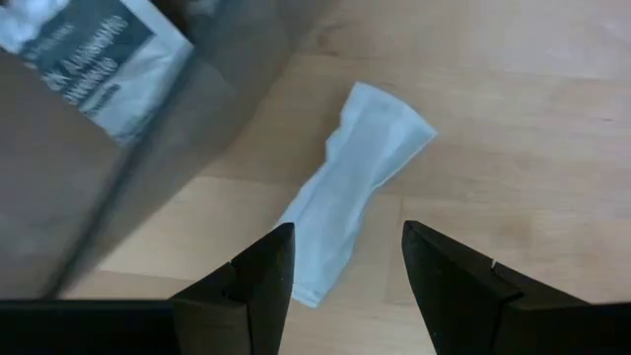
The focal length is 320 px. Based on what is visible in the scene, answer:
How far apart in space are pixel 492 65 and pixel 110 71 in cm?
12.1

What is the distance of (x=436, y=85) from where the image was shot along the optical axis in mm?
112

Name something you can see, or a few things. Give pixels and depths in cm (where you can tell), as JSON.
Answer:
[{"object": "dark tray", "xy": [148, 169]}, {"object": "small white flat packet", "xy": [356, 201], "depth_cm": 12.1}]

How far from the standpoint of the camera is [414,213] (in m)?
0.123

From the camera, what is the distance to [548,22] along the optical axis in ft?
0.345

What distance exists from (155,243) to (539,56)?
0.533ft

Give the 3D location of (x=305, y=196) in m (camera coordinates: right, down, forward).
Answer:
(-0.004, 0.007, 0.123)

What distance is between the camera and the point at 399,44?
0.362 ft

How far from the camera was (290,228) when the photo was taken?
100 millimetres

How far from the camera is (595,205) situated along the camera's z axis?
4.71 inches

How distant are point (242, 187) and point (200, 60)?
4.9 cm

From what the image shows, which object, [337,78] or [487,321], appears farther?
[337,78]

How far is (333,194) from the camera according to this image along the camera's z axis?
12.1 centimetres

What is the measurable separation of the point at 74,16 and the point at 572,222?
0.177 metres

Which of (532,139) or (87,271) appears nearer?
(532,139)

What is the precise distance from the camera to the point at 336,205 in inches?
4.81

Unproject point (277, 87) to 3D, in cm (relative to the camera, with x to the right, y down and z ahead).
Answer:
(-1.4, -3.4, 11.7)
